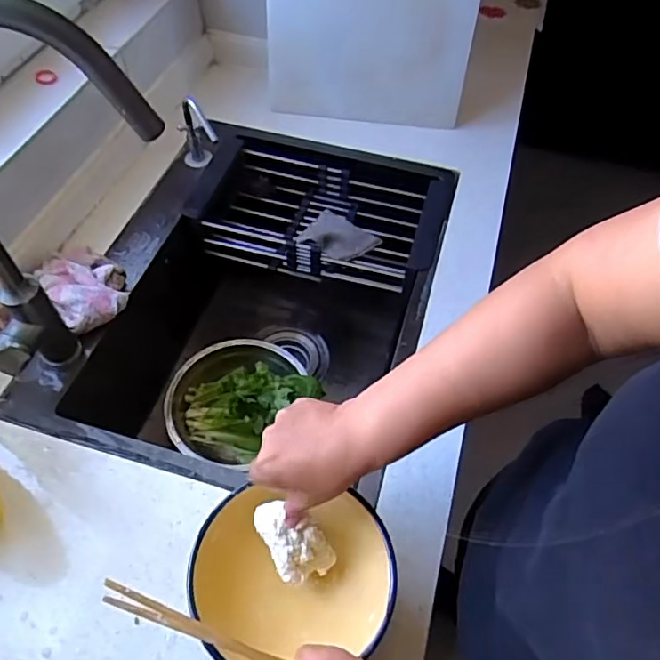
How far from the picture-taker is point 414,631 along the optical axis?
50.4 centimetres

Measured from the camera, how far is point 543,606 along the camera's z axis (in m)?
0.296

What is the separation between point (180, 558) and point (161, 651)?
0.260 ft

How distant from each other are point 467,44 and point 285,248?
51.5 cm

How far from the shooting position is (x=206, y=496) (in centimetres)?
57.2

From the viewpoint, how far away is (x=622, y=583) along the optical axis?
0.235 metres

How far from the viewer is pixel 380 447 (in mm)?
421

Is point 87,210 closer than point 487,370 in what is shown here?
No

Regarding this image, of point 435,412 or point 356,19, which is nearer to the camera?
point 435,412

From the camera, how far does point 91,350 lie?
694 mm

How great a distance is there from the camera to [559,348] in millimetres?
400

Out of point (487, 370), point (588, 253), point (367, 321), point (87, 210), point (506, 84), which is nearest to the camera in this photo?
point (588, 253)

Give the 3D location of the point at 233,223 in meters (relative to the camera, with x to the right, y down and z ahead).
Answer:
(-0.155, -0.171, 0.897)

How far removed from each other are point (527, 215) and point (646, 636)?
6.073 ft

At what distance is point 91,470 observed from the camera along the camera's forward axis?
1.931 ft

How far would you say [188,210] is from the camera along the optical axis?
0.824 metres

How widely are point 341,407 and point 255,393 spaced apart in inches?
13.54

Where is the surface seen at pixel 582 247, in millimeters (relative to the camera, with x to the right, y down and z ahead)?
(173, -56, 383)

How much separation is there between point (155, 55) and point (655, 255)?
2.696 ft

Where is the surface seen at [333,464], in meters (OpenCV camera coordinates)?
(0.002, 0.104, 0.429)

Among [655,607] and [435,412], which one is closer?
[655,607]

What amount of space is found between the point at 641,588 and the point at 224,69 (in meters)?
1.005

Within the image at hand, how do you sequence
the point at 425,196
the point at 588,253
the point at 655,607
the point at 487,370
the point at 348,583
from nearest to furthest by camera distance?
the point at 655,607 → the point at 588,253 → the point at 487,370 → the point at 348,583 → the point at 425,196
